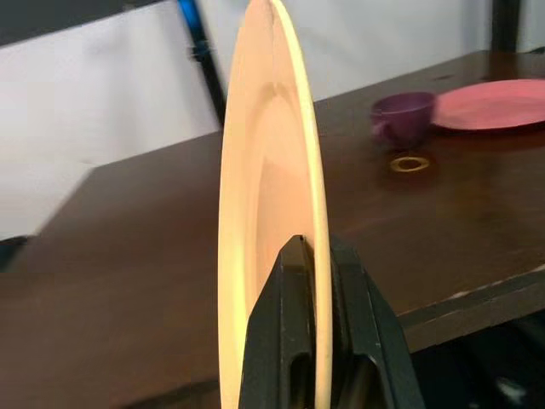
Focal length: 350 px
Measured from the camera, the spot at pixel 419,176 is 16 inches away.
The range from the camera to the spot at pixel 481,299 is 10 inches.
Along the camera's viewing axis, the spot at pixel 126,382 is 10 inches out.
The distance between the camera and the spot at pixel 90,386 comes out to 11 inches.
The estimated distance from the spot at pixel 126,382 to the spot at pixel 419,176 is 14 inches.
In camera coordinates, the spot at pixel 221,204 has a depth of 9 inches.
The distance between the lens and the spot at pixel 44,392 is 11 inches.
The spot at pixel 144,373 is at a depth of 11 inches.
